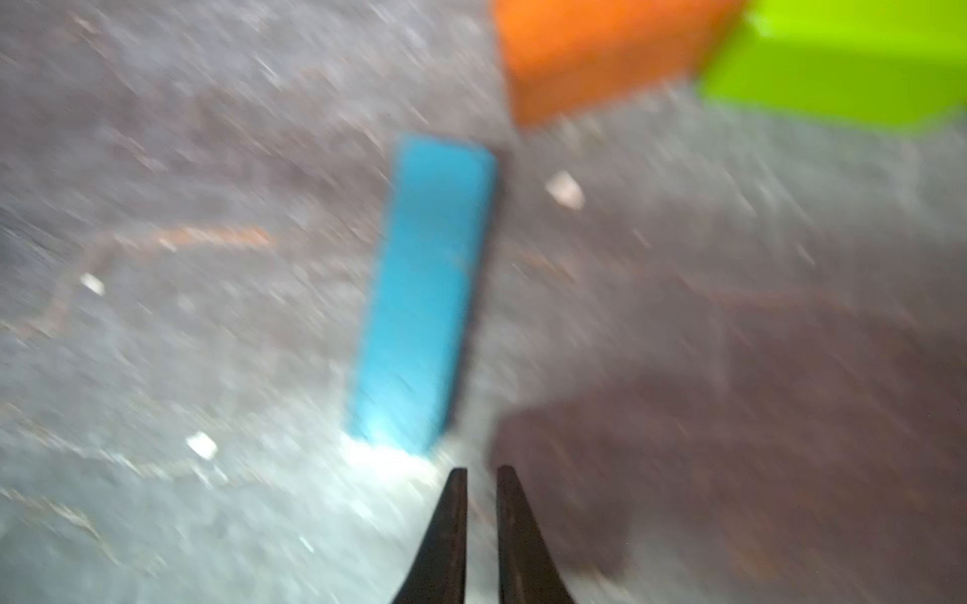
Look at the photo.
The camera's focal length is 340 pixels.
Question: Tell me the up/down offset of the blue bar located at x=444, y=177 relative to the end effector's line of sight in the wrist image.
A. up by 7.1 centimetres
B. down by 7.1 centimetres
Answer: A

Question: How far ahead of the fingertips is the blue bar, measured along the gripper's pointing direction?
A. 4.6 centimetres
B. 9.6 centimetres
Answer: A

Question: Move the end effector until it points at the green block — how far in each direction, sideways and vertical?
A. right by 9.3 centimetres; up by 9.9 centimetres
B. left by 9.3 centimetres; down by 9.9 centimetres
C. left by 9.3 centimetres; up by 9.9 centimetres
D. right by 9.3 centimetres; down by 9.9 centimetres
Answer: A

Question: How far ahead, along the approach direction, is the green block from the gripper fingers?
A. 2.1 centimetres
B. 3.6 centimetres
C. 1.3 centimetres
Answer: B

Question: Would you say the blue bar is left or right of the gripper?
A. right
B. left
Answer: B

